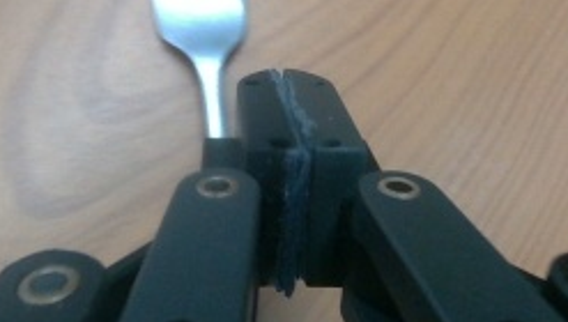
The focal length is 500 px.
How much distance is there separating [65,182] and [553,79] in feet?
0.467

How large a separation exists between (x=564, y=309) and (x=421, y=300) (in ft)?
0.060

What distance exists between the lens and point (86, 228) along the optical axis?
11.5 centimetres

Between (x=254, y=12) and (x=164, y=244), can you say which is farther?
(x=254, y=12)

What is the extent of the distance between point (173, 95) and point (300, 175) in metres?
0.053

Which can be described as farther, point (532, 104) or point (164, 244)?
point (532, 104)

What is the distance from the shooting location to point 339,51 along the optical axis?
139 millimetres

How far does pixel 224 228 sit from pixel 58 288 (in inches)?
0.89

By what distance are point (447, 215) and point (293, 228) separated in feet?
0.087

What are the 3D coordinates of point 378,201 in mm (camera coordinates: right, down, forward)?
(14, 6, 77)

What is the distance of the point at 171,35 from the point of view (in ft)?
0.416

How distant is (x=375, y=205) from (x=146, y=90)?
2.85 inches

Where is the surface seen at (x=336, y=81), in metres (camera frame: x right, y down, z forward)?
(0.014, -0.022, 0.138)

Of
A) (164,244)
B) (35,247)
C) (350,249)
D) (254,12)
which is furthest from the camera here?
(254,12)

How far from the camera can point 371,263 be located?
0.081 meters

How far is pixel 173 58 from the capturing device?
12.7 centimetres

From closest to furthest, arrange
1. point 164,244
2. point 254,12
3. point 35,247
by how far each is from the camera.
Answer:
1. point 164,244
2. point 35,247
3. point 254,12

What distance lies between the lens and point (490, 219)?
0.143 m

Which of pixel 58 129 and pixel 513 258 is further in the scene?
pixel 513 258

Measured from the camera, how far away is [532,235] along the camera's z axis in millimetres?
146

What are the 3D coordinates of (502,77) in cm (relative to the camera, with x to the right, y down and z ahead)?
(6.4, -2.5, 15.2)

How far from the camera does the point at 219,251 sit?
0.065 m

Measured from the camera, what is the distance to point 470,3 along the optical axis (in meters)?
0.153
